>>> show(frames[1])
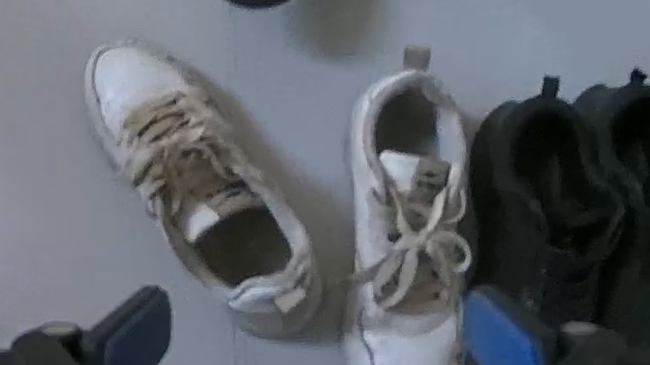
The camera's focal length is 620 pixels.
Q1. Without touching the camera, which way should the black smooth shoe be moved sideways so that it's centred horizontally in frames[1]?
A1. left

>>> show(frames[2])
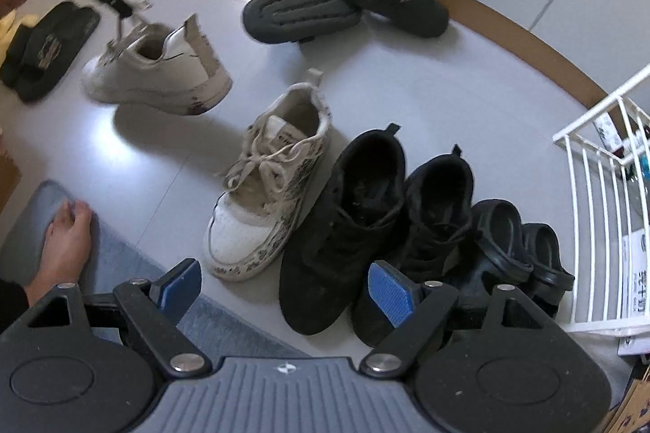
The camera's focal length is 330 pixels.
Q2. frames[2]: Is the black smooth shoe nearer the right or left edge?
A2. right

